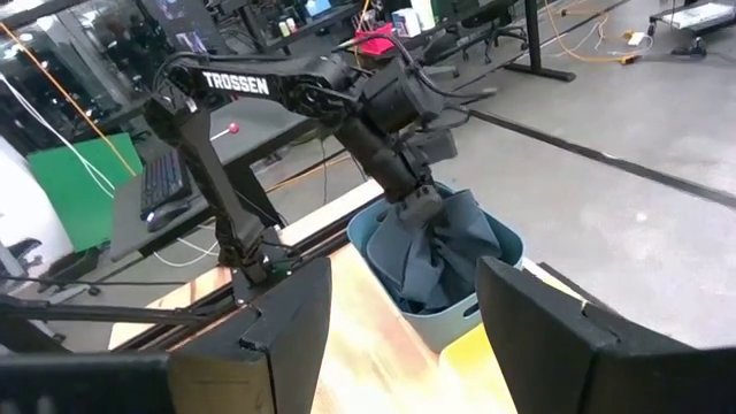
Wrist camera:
### To aim at the blue bin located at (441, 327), where should the TCP go, across and up or down?
Right: 7.1 cm, down: 24.8 cm.

### Where along the depth axis is the blue bin, counting from the camera?
About 46.8 cm.

